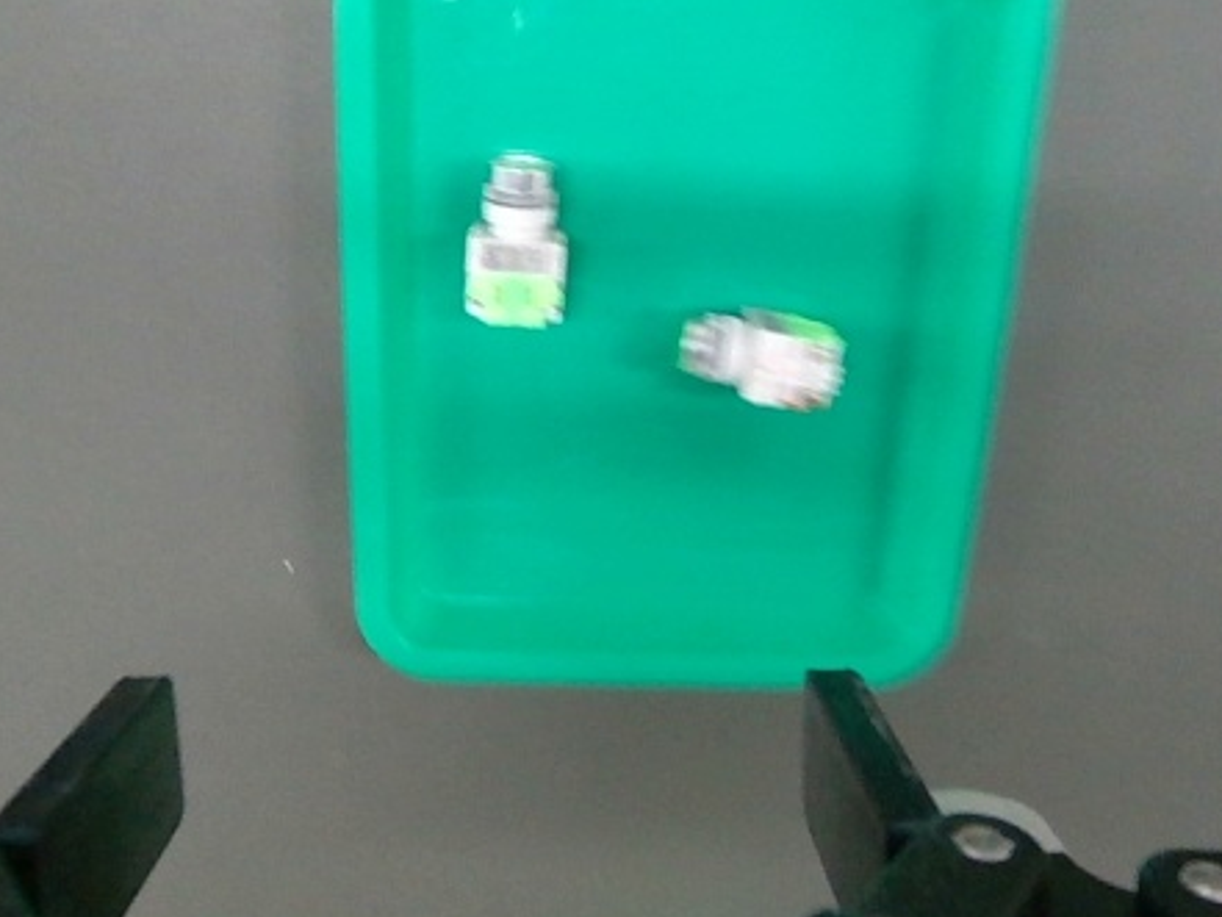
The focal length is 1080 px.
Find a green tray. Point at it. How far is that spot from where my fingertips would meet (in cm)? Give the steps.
Where the fingertips would meet: pixel (495, 744), depth ~ 16.4 cm
Green tray: pixel (403, 214), depth ~ 43.4 cm
Ahead = object depth - fingertip depth = 43.4 - 16.4 = 27.0 cm
Right of the fingertips ~ -5.4 cm
Down from the fingertips ~ -11.2 cm
Straight-line distance = sqrt(ahead**2 + right**2 + down**2) = sqrt(27.0**2 + (-5.4)**2 + (-11.2)**2) = 29.7 cm
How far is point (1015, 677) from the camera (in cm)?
51.6
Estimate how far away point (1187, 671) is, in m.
0.515
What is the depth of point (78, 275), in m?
0.452
